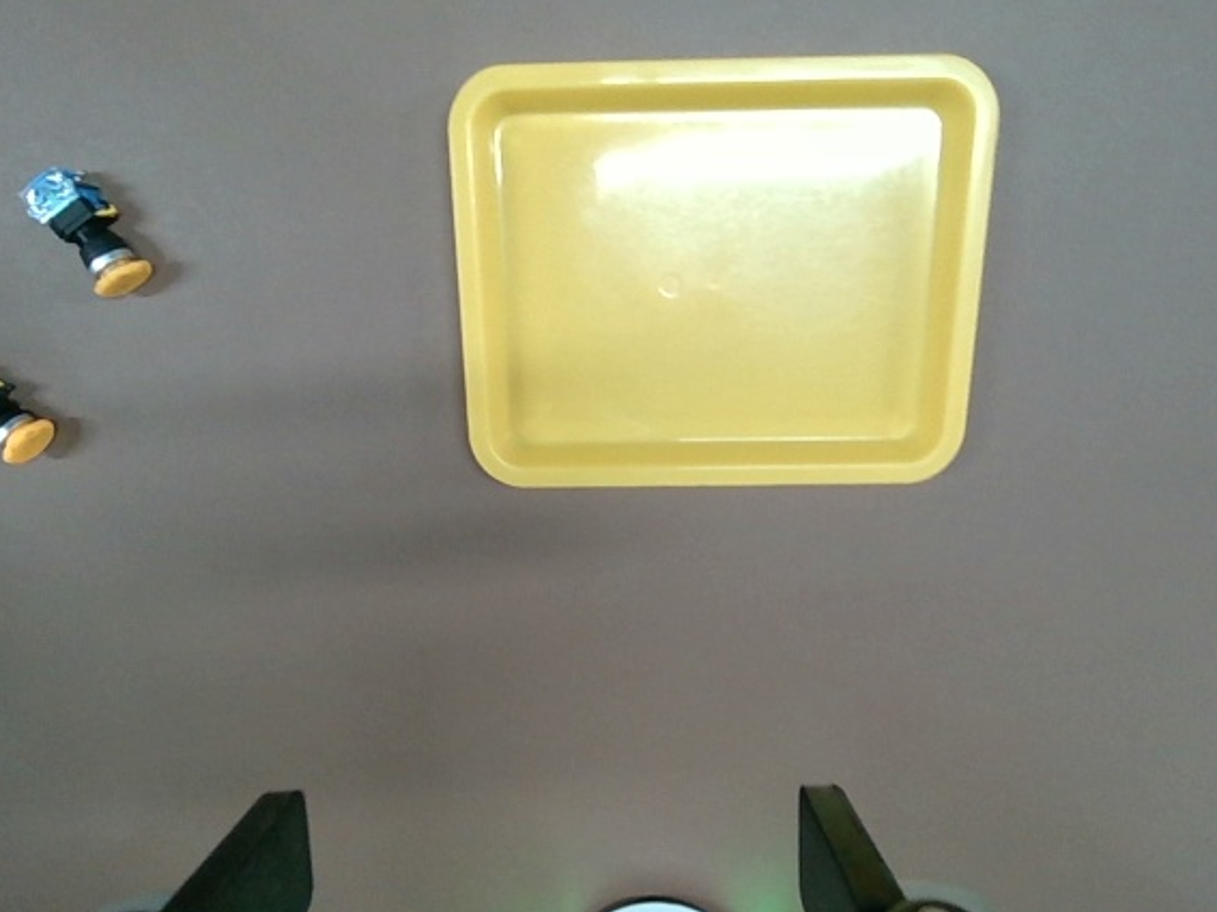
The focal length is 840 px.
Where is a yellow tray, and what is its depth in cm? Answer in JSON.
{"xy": [721, 254], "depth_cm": 55.1}
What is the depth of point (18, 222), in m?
0.56
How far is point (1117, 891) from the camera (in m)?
0.69
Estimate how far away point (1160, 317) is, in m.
0.55
